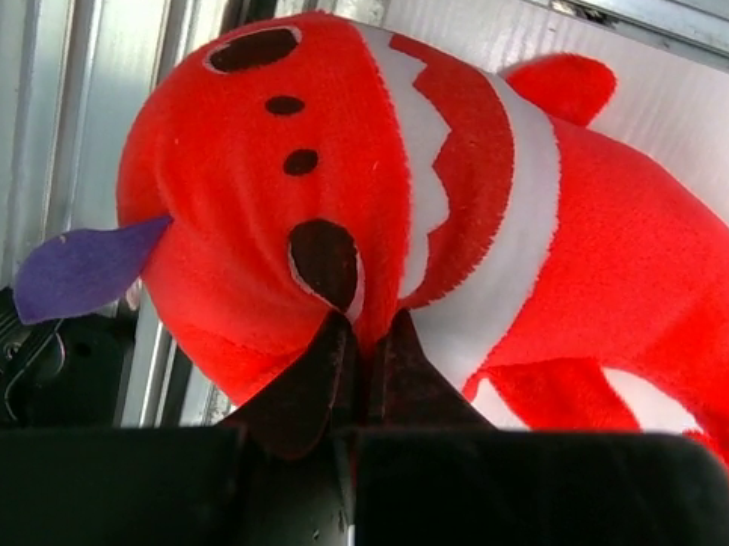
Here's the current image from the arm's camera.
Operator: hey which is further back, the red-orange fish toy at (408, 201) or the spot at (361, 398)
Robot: The red-orange fish toy at (408, 201).
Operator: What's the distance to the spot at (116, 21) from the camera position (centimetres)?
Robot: 19.1 centimetres.
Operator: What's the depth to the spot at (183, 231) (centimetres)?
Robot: 13.1 centimetres.
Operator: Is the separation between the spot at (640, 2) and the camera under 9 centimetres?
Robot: No.
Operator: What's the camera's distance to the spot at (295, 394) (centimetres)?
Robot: 9.2 centimetres.
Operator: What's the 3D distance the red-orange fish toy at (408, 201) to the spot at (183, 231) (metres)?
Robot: 0.050 metres.
